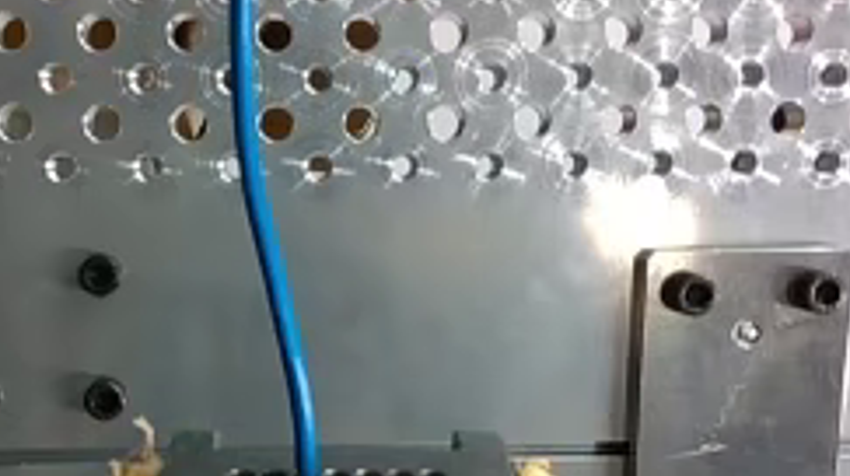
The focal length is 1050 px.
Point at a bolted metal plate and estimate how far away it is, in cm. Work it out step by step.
Pixel: (739, 306)
Endpoints: (631, 440), (837, 448)
Apparent size = √((837 - 631)² + (448 - 440)²) = 206 px
Physical size ≈ 5.0 cm
Distance = focal length · physical size / apparent size = 1050 · 5.0 / 206 = 25.5 cm
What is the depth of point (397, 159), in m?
0.248
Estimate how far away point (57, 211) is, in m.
0.247
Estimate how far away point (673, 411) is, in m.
0.258
